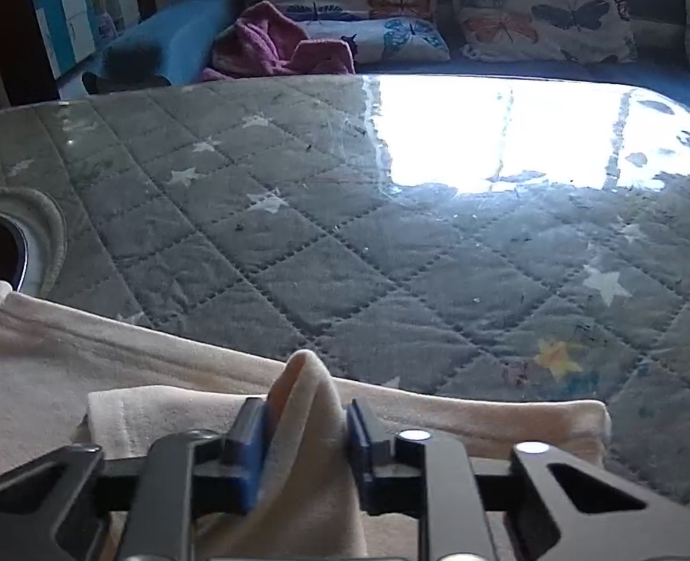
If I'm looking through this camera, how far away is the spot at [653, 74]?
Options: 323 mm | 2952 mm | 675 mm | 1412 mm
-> 1412 mm
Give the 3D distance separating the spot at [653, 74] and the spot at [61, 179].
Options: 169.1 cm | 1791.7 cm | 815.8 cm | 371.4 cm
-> 169.1 cm
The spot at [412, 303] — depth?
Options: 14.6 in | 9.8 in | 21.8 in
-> 9.8 in
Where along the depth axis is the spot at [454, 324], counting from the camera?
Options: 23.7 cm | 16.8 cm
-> 23.7 cm
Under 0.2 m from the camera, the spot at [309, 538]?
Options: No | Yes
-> Yes
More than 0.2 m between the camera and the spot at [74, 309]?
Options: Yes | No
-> Yes
